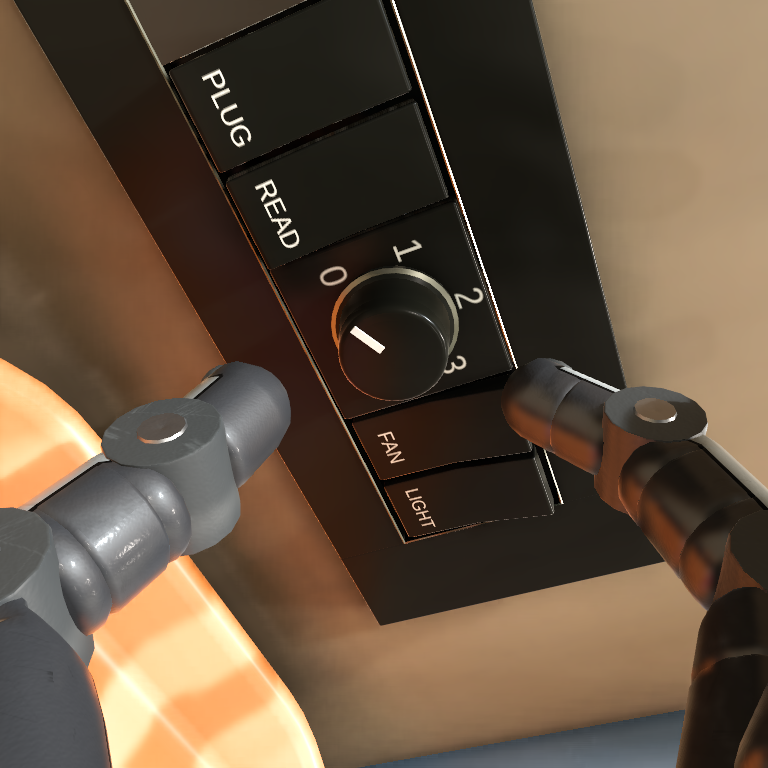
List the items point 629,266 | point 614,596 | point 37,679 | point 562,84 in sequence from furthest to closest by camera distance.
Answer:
1. point 614,596
2. point 629,266
3. point 562,84
4. point 37,679

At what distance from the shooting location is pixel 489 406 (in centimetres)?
17.2

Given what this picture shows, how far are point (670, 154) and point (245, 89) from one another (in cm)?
9.1

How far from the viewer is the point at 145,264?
0.553 feet

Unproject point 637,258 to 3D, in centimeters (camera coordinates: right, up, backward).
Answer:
(6.0, 3.0, -16.3)

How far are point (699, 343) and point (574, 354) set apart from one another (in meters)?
0.034

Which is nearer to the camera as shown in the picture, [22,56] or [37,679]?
[37,679]

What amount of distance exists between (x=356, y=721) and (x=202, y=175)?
213mm

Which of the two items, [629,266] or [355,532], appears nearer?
[629,266]

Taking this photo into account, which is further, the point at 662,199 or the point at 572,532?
the point at 572,532

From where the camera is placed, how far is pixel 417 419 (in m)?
0.179

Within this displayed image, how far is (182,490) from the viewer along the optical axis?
10.8 centimetres

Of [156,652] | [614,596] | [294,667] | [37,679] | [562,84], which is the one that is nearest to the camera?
[37,679]

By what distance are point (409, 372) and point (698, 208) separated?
7.5 cm

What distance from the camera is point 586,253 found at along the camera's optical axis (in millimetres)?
154

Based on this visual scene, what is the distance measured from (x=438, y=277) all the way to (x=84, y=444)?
0.094 m

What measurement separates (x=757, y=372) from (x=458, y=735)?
7.08 inches

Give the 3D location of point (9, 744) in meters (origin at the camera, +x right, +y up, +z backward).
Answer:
(-0.036, -0.035, -0.066)

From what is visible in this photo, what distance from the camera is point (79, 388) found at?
0.620 ft

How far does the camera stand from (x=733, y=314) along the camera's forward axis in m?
0.169

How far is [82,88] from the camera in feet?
0.460

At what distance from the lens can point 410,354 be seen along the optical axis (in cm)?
15.0

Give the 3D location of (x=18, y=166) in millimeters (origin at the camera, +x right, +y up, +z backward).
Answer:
(-83, 50, -157)
